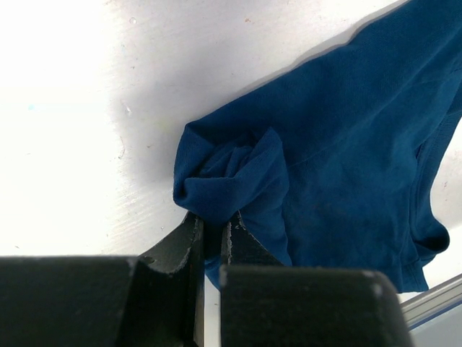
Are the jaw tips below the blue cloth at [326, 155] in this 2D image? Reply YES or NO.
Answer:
YES.
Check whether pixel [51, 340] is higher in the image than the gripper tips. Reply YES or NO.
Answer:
NO.
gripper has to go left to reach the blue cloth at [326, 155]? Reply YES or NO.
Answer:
NO
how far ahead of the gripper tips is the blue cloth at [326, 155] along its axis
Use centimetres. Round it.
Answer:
Around 4 centimetres to go.
